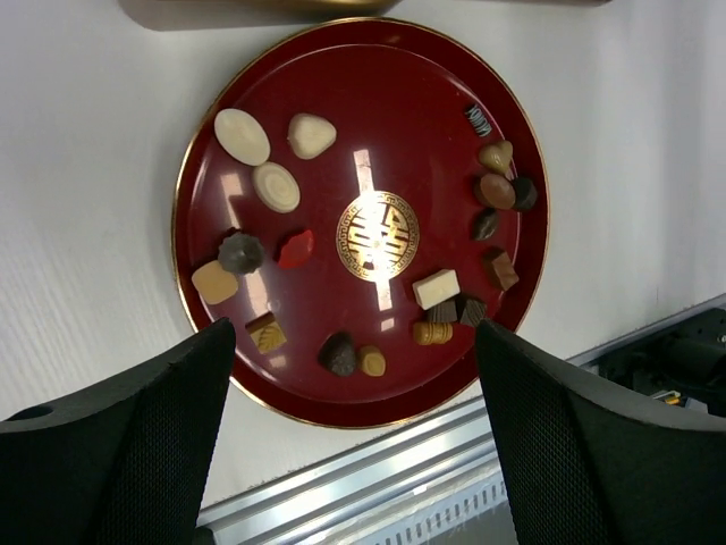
Q: Find the real distance, not the image one, between the plate located at column 363, row 114 and point column 250, row 302. No need to be exact. Don't use digits.
A: one hundred sixty-one millimetres
Q: Which one's nearer, the plate located at column 363, row 114 or point column 609, row 36?
A: the plate located at column 363, row 114
Q: What's the z-distance of point column 438, row 181 from the camera? No need to be exact. Don't use digits.
A: three hundred sixty millimetres
Q: For my depth test, please say which of point column 703, row 225 and point column 629, row 396 is the farther object.
A: point column 703, row 225
